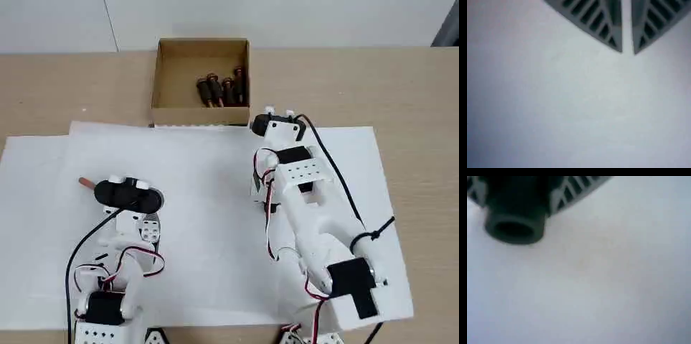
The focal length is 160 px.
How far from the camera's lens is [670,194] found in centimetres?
12.9

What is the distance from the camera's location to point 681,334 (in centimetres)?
16.7

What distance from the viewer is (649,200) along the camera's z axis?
0.433ft
